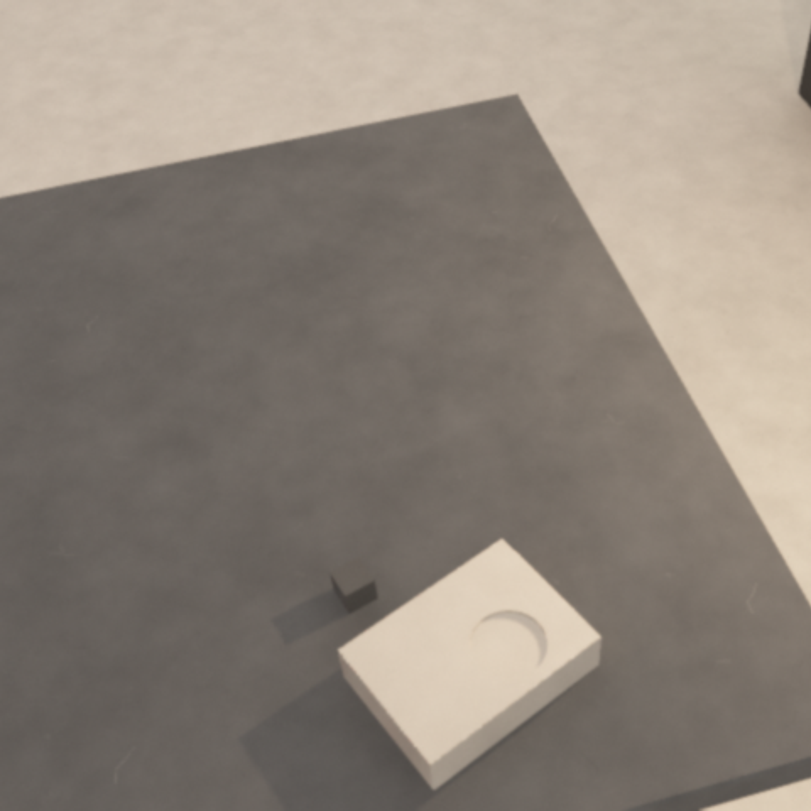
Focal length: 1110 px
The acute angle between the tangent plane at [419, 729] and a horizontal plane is 0 deg.
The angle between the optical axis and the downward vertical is 43 deg.
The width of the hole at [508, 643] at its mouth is 4.6cm.
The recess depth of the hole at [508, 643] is 0.3cm.
